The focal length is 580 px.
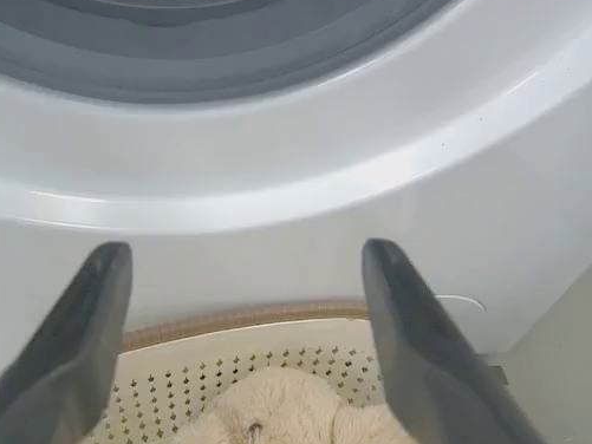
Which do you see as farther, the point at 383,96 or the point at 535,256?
the point at 535,256

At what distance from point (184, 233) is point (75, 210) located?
0.063 meters

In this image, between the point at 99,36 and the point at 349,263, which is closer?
the point at 99,36

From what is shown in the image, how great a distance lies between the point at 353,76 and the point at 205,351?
0.218m

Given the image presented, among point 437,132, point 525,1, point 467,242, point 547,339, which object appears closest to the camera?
point 525,1

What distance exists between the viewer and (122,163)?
311 millimetres

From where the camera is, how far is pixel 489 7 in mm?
271

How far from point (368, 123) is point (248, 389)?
0.189 meters

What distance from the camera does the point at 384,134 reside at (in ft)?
1.051

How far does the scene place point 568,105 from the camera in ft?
0.975

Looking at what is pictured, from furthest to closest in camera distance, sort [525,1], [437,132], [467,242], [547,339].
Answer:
[547,339]
[467,242]
[437,132]
[525,1]

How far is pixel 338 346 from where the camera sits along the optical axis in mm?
432

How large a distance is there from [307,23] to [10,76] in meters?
0.142

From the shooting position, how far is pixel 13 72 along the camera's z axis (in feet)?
0.851

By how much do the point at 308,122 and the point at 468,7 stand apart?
0.095 m

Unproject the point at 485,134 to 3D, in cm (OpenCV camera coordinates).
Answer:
(9.9, -4.7, 31.2)

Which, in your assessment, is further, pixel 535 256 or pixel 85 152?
pixel 535 256

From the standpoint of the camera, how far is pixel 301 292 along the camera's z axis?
1.314 ft

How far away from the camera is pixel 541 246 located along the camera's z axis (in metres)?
0.401

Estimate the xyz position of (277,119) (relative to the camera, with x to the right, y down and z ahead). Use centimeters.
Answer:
(-1.1, -5.4, 30.4)

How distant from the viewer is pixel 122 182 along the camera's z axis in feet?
1.053

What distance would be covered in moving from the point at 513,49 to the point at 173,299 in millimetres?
255

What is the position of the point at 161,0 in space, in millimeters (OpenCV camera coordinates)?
(-76, -123, 314)
